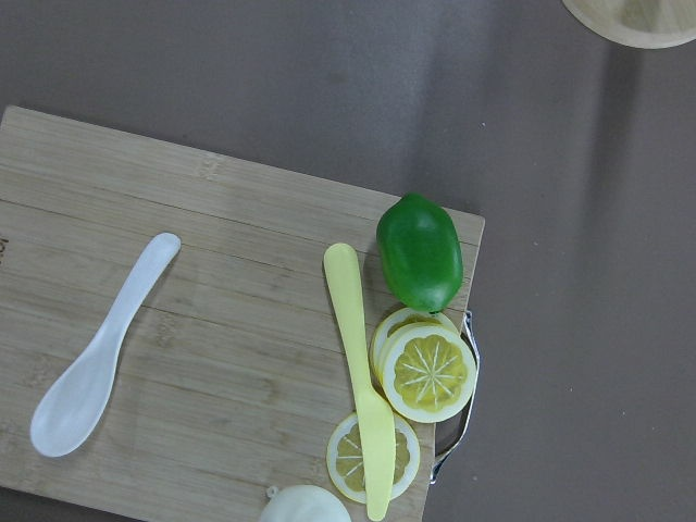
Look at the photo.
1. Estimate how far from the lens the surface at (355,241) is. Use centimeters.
Somewhere near 33.3 cm.
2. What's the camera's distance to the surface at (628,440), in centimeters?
Its depth is about 33.9 cm.
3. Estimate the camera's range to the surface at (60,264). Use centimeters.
Roughly 32.8 cm from the viewpoint.
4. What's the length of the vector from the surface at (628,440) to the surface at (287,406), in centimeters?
Approximately 23.0 cm.
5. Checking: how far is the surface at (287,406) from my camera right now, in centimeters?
Its depth is about 32.3 cm.
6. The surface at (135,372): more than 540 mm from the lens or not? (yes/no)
No
